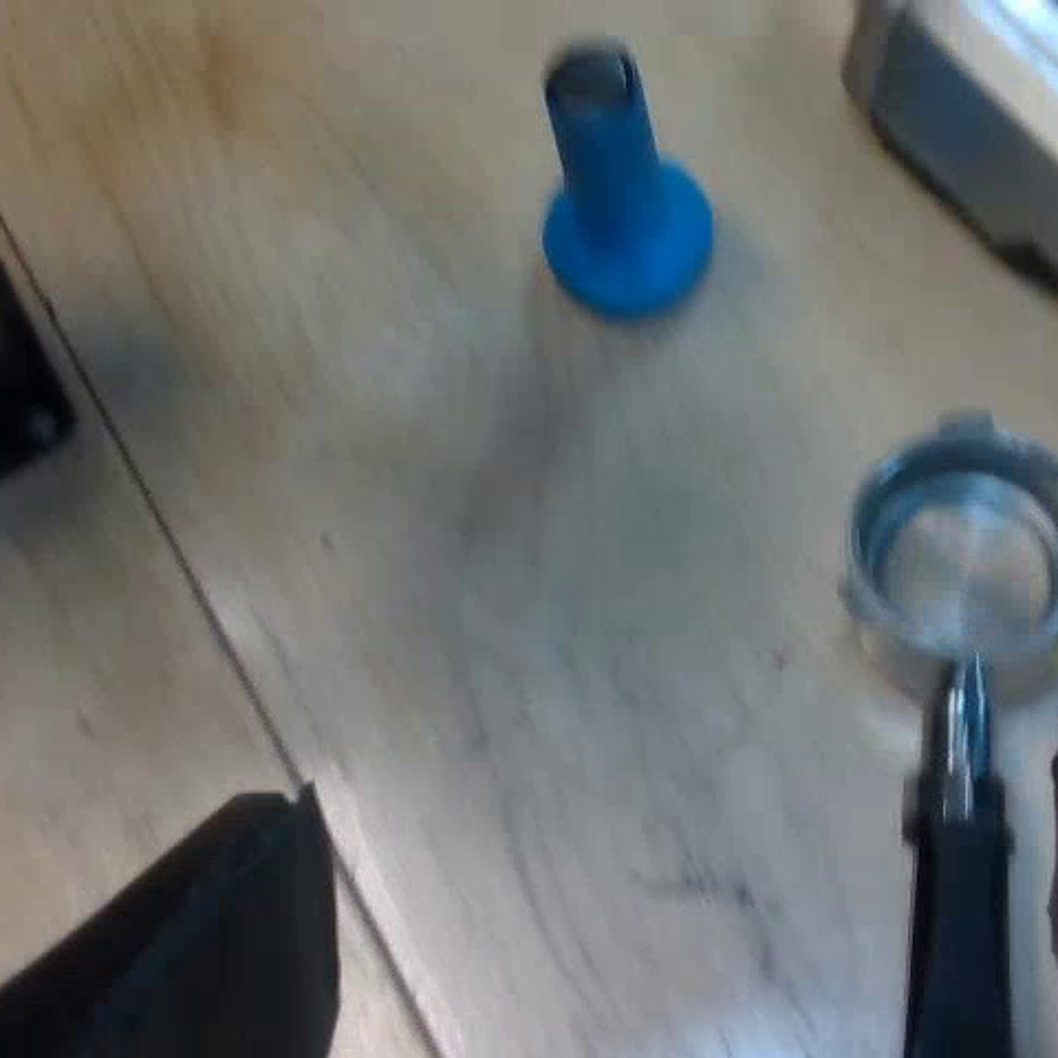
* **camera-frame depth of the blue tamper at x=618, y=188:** 36.3 centimetres
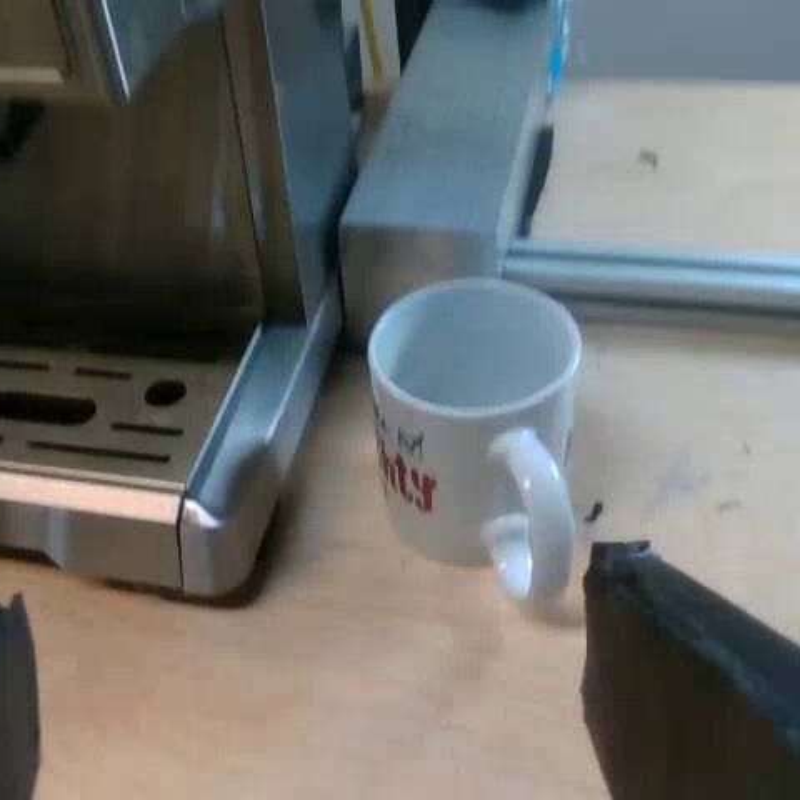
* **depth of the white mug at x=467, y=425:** 37.2 centimetres
